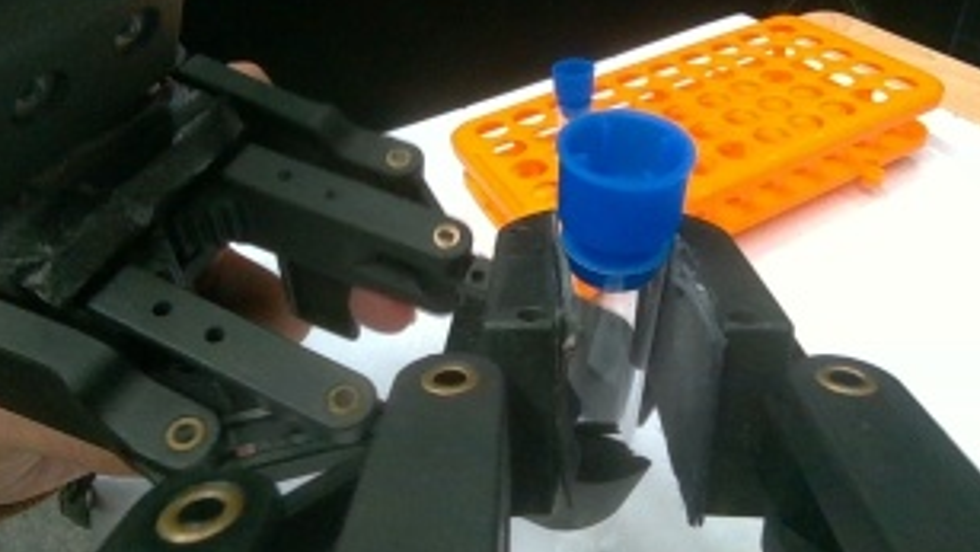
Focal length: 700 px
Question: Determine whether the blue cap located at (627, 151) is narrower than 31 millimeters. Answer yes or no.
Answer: Yes

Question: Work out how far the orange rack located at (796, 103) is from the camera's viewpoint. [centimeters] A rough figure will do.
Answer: 36 centimeters

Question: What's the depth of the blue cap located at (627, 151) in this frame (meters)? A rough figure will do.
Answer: 0.07 meters

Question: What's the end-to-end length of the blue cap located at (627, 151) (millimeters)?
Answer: 21 millimeters

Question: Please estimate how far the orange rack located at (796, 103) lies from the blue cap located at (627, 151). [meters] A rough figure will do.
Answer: 0.32 meters

